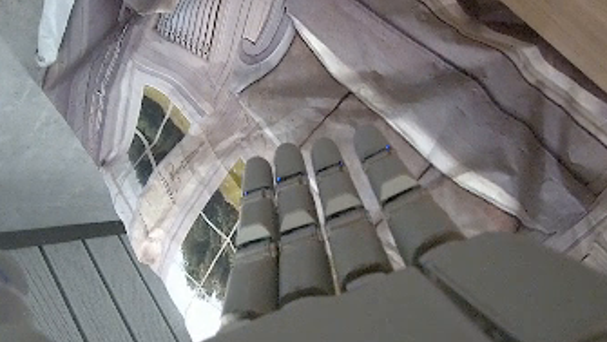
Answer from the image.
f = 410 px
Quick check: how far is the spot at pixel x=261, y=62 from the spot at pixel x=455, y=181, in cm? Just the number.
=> 40.1
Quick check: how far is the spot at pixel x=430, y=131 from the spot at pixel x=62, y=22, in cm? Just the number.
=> 92.2
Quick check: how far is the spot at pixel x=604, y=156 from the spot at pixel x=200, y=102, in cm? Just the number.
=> 68.4
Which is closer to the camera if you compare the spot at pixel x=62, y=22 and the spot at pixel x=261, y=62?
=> spot at pixel x=261, y=62
